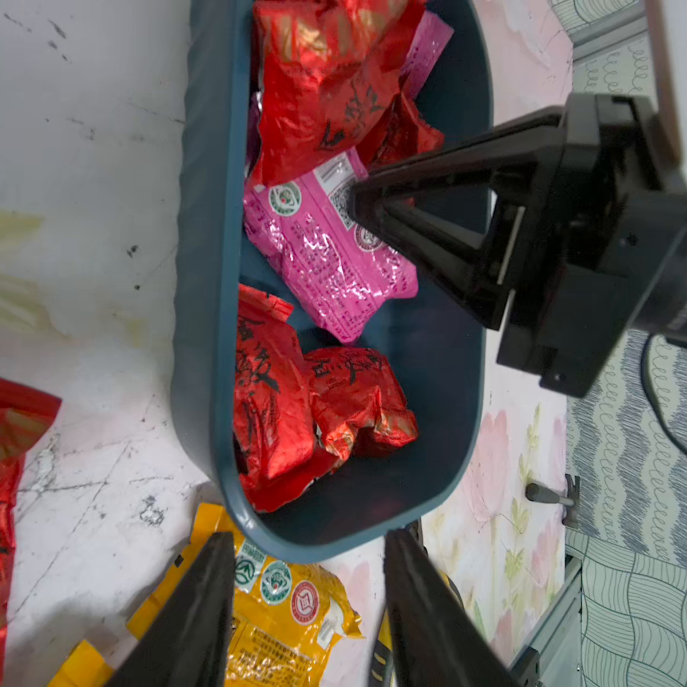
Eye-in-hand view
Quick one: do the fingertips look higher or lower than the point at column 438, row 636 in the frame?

higher

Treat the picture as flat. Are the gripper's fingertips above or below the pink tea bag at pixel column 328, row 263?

below

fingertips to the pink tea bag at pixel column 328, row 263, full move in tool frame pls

0.8 cm to the right, 3.7 cm up and 10.5 cm forward

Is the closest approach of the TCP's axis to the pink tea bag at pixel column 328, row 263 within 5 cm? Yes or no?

yes

